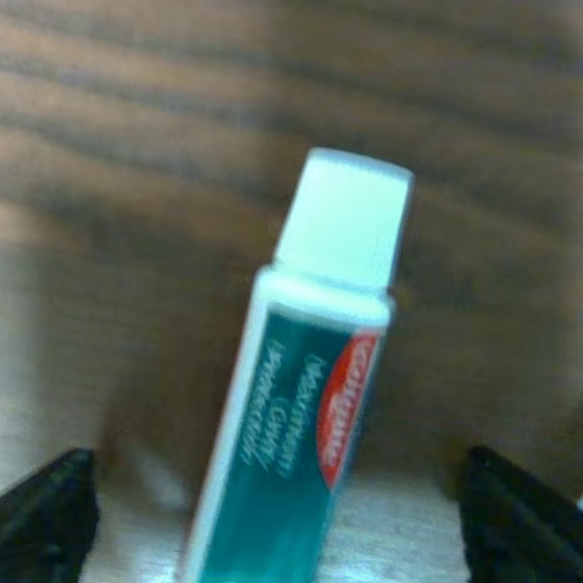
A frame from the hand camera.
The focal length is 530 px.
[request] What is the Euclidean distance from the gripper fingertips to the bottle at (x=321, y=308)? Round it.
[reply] 0.04 meters
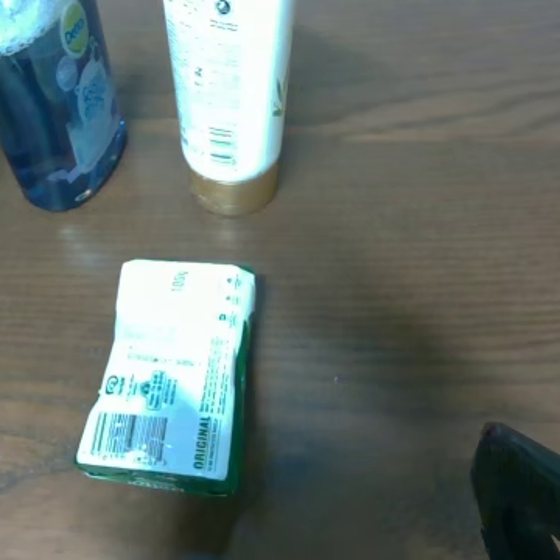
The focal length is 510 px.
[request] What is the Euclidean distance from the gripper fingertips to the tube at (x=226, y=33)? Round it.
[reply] 0.15 meters
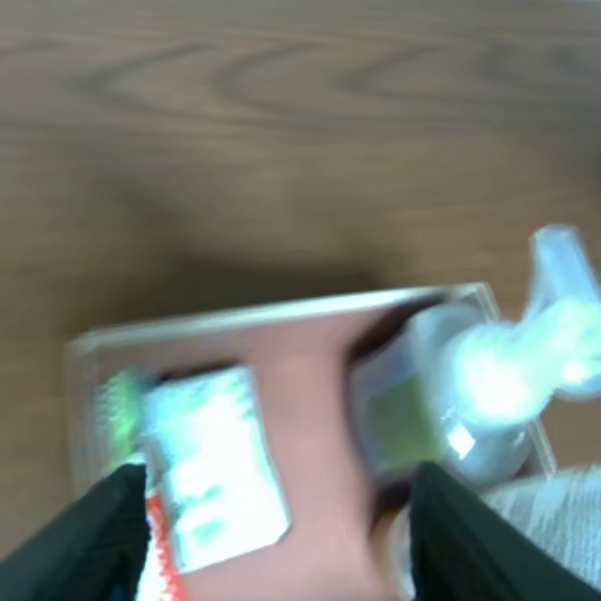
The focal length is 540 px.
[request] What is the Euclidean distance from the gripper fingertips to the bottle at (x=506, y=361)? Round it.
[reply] 0.14 meters
